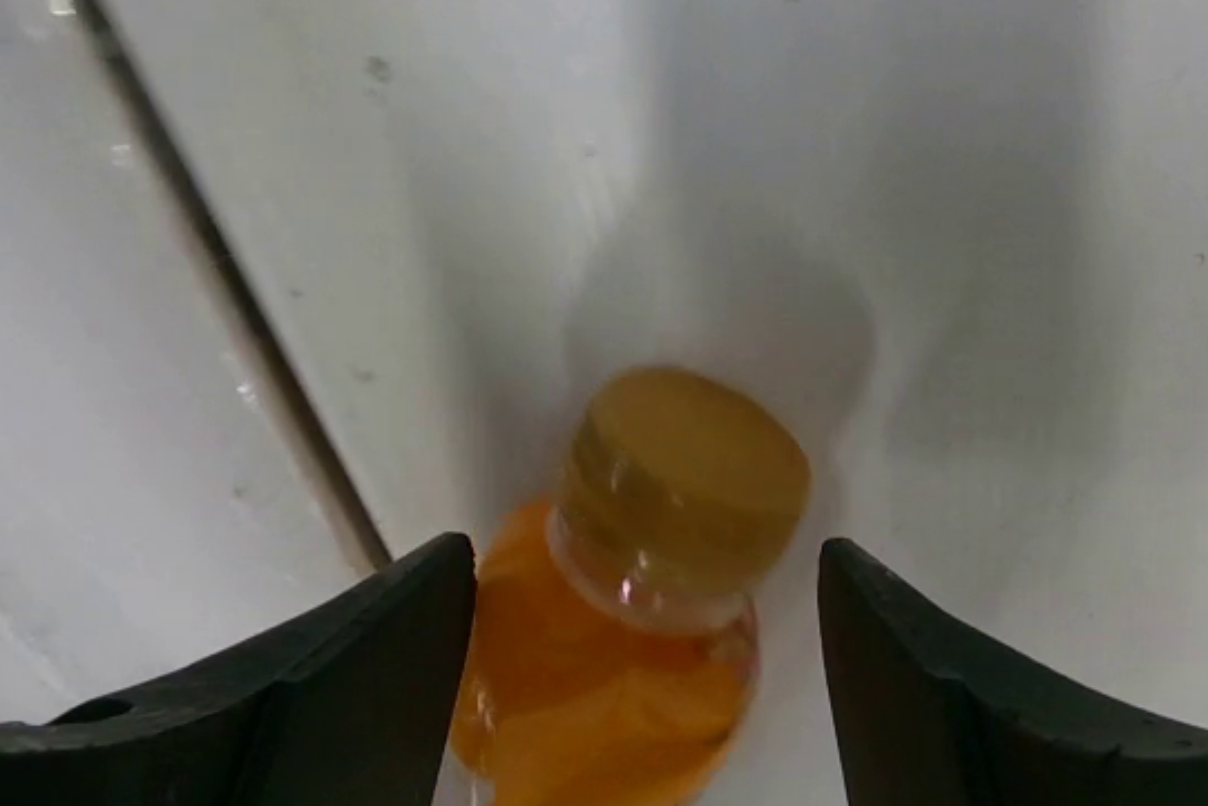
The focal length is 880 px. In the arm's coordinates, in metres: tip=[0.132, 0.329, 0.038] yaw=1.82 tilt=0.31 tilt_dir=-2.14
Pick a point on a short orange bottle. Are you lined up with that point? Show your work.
Short orange bottle: at (608, 677)
Spot straight below the gripper: (642, 554)
Gap right in the image ≈ 0.000 m
Gap up in the image ≈ -0.007 m
Image right, in the arm's axes = (cos(yaw), sin(yaw)) = (cos(1.82), sin(1.82)) = (-0.247, 0.969)
Image up, in the arm's axes = (-sin(yaw), cos(yaw)) = (-0.969, -0.247)
Move = gap right · image right + gap up · image up = 0.000 · (-0.247, 0.969) + (-0.007) · (-0.969, -0.247) = (0.007, 0.002) m
Target = tip + move = (0.132, 0.329) + (0.007, 0.002) = (0.139, 0.331) m
Length of the move = √(0.007² + 0.002²) = 0.007 m
Lined up (within 0.02 m)? 0.007 < 0.02, so yes
